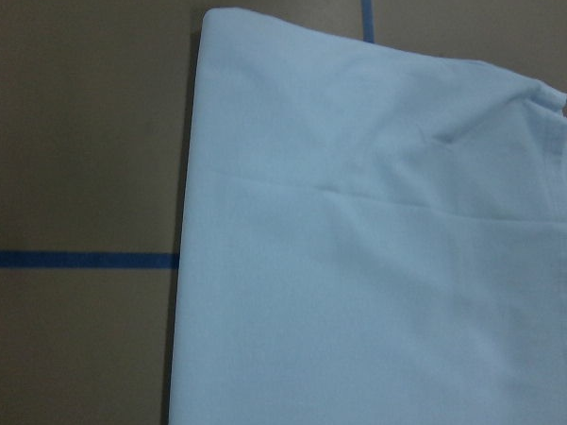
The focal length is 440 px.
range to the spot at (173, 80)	0.300 m
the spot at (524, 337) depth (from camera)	0.359 m
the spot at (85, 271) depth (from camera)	0.260 m
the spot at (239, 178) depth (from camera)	0.296 m
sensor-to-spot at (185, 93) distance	0.301 m
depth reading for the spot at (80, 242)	0.262 m
